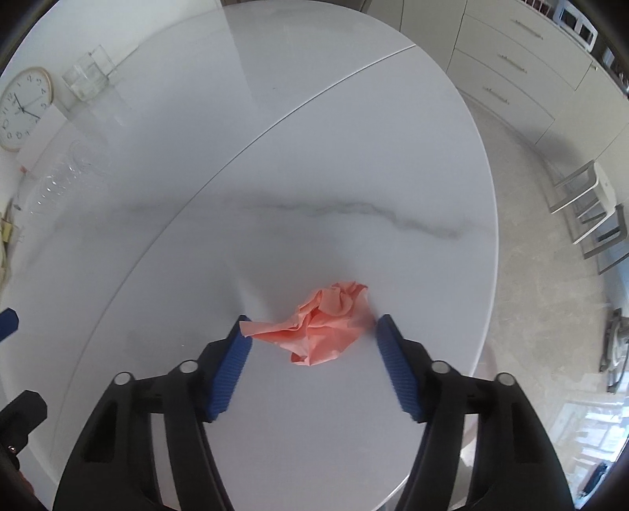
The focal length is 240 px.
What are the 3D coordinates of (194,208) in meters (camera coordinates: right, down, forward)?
(-0.078, -0.035, 0.141)

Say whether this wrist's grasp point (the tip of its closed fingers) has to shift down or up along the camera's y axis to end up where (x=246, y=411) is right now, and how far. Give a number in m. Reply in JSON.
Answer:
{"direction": "down", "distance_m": 0.042}

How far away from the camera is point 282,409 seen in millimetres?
105

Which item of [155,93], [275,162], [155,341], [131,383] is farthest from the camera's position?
[155,93]

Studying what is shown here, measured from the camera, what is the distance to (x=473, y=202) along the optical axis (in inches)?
5.11

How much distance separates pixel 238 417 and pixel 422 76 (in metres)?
0.315

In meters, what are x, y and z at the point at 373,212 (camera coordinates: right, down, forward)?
(0.033, -0.028, 0.132)

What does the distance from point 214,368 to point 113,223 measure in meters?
0.163

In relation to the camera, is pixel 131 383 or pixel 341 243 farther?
pixel 341 243

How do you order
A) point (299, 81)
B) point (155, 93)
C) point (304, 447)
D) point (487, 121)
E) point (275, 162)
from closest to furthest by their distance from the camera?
point (304, 447) < point (275, 162) < point (299, 81) < point (155, 93) < point (487, 121)

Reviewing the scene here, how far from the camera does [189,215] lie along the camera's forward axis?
5.52 inches

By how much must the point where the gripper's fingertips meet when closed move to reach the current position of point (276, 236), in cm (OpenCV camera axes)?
(-2.2, -5.0, 0.2)

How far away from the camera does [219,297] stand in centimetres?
12.4

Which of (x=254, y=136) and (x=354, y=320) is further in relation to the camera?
(x=254, y=136)

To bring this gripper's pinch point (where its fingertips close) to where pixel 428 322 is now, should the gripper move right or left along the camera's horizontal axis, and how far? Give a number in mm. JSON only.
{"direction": "right", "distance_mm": 58}

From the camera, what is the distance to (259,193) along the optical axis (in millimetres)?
140

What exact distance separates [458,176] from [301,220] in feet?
0.364

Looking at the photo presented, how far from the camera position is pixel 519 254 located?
81.2 centimetres

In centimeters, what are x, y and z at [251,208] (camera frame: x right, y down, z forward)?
(-3.7, -3.1, 13.7)

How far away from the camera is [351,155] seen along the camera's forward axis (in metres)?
0.144

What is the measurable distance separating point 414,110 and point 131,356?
0.275 meters

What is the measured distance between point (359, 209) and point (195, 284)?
0.339ft

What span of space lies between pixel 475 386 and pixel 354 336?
62mm

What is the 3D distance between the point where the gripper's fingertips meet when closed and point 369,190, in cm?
8.4

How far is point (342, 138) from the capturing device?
0.148 meters

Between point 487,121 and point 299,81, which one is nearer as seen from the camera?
point 299,81

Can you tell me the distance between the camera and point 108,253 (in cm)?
13.9
